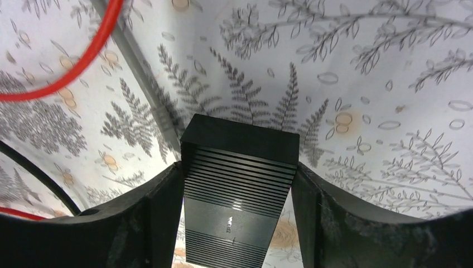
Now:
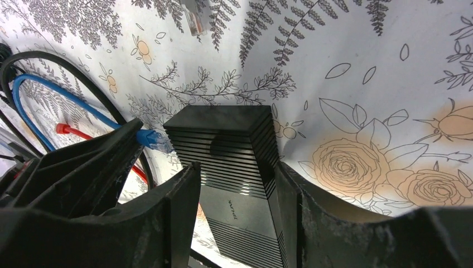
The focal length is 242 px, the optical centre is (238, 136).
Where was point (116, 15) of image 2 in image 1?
[81, 137]
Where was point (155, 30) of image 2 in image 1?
[123, 151]
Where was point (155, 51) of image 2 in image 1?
[122, 163]
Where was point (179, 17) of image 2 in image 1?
[149, 148]
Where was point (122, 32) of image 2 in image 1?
[87, 147]
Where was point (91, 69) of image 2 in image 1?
[41, 166]
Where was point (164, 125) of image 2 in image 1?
hidden
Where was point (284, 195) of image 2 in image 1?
on the gripper
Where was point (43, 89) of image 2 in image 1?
out of view
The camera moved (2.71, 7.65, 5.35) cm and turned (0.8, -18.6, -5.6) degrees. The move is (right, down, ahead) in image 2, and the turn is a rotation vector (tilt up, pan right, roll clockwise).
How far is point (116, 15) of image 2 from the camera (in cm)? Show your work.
Match in image 1: (81, 137)
Lens distortion: small
Corrected for the turn = (81, 137) rotated by (-0.8, 18.6, 5.6) degrees = (176, 130)
Parallax in y = 130 - 15 = 115 px
Pixels from centre = 130 - 136 = -6 px
Depth = (focal length * move down - pixels from centre * move ahead) / parallax = (242 * 7.65 - (-6) * 5.35) / 115 = (1851.3 - (-32.1)) / 115 = 1883.4 / 115 = 16.4 cm
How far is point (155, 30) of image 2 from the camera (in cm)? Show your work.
Match in image 1: (123, 151)
Lens distortion: small
Corrected for the turn = (123, 151) rotated by (-0.8, 18.6, 5.6) degrees = (208, 146)
Parallax in y = 146 - 30 = 116 px
Pixels from centre = 146 - 136 = 10 px
Depth = (focal length * move down - pixels from centre * move ahead) / parallax = (242 * 7.65 - 10 * 5.35) / 116 = (1851.3 - 53.5) / 116 = 1797.8 / 116 = 15.5 cm
